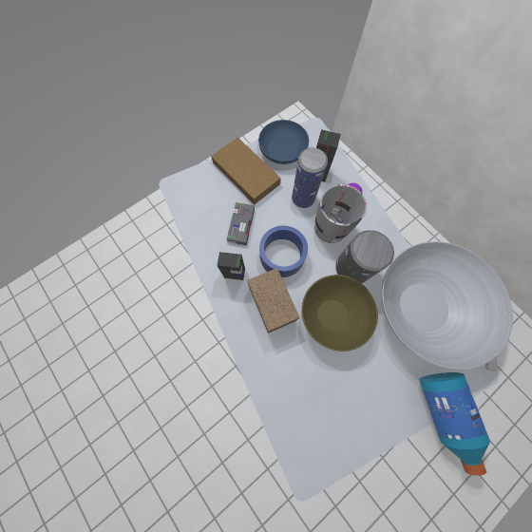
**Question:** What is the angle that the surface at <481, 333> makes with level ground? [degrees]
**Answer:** 47 deg.

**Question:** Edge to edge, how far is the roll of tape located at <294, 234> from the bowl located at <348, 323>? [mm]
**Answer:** 43 mm.

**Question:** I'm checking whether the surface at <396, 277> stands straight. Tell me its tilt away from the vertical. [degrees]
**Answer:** 49 deg.

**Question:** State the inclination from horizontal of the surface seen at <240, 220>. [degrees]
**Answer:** 0 deg.

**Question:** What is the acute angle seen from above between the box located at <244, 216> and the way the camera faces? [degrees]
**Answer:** 11 deg.

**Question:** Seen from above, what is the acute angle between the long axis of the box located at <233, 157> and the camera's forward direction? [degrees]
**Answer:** 42 deg.

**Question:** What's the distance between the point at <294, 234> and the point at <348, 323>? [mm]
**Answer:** 204 mm.

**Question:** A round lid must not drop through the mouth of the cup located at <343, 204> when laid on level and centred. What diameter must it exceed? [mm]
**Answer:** 79 mm.

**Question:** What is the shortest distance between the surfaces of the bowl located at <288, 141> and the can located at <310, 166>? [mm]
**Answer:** 53 mm.

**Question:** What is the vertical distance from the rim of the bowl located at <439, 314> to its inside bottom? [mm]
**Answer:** 69 mm.

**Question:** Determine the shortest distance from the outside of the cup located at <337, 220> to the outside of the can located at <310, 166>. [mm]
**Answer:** 24 mm.

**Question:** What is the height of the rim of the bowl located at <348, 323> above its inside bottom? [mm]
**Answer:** 52 mm.

